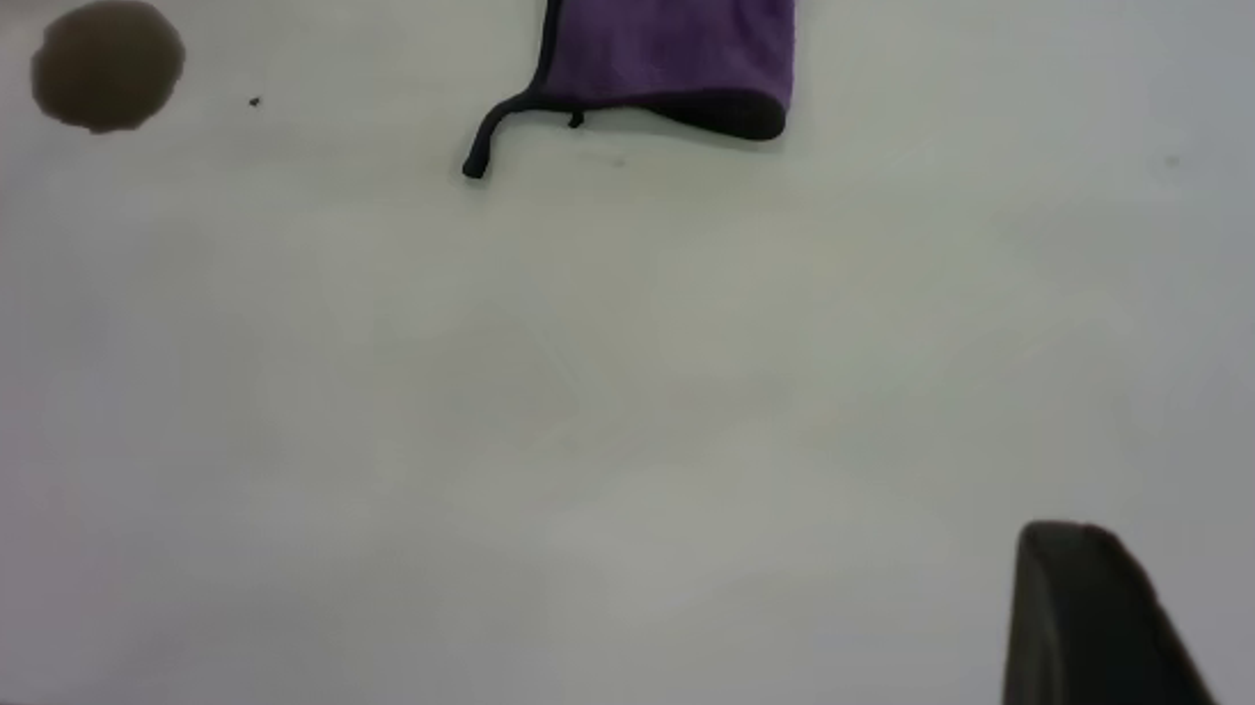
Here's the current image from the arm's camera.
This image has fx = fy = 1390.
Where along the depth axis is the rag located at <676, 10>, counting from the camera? 22.8 in
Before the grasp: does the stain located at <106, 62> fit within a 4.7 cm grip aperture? no
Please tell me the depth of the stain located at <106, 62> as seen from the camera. 22.6 in
